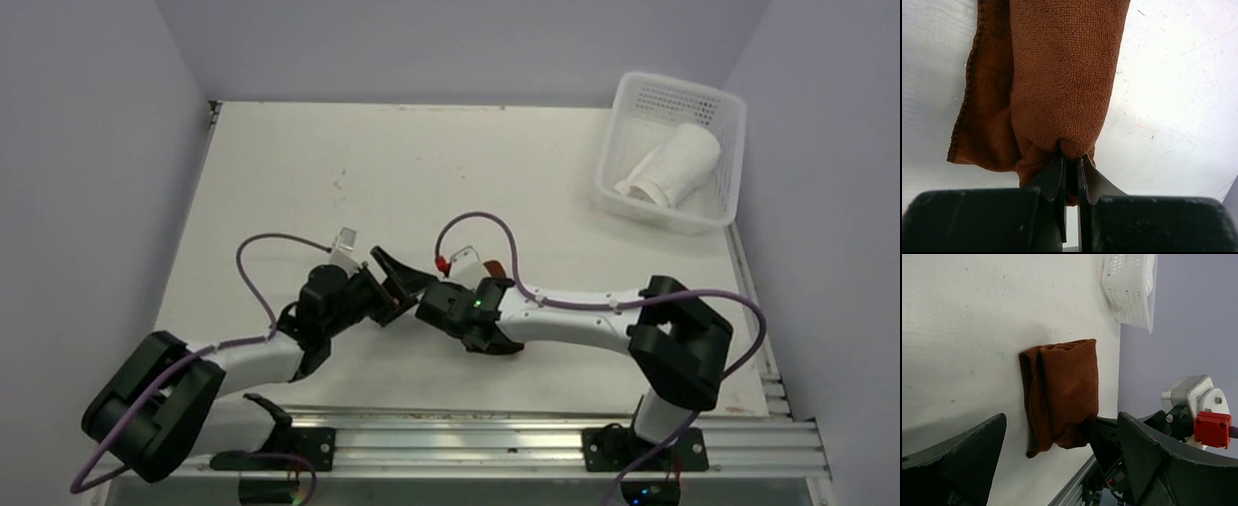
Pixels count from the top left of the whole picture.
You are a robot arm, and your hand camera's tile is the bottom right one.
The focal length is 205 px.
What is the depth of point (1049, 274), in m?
0.284
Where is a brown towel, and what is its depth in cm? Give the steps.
Pixel: (1064, 390)
Edge pixels: (1024, 401), (1098, 395)
Size in the image = √((1098 - 1024)² + (401 - 395)²) = 74 px
Physical size ≈ 9.5 cm
Depth = focal length · physical size / size in the image = 205 · 9.5 / 74 = 26.3 cm
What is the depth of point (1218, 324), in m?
0.632
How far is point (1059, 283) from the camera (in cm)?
31.0
